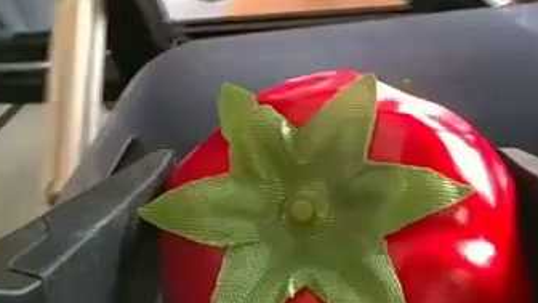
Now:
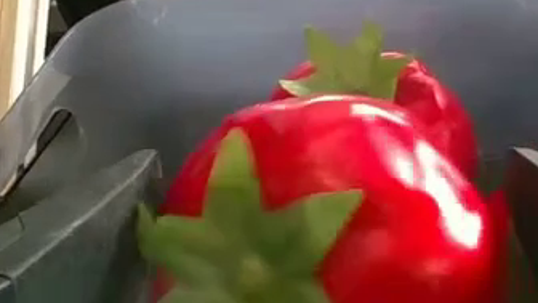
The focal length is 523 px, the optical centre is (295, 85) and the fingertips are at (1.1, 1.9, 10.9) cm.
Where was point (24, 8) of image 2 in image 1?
[83, 61]
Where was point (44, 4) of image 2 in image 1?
[99, 56]
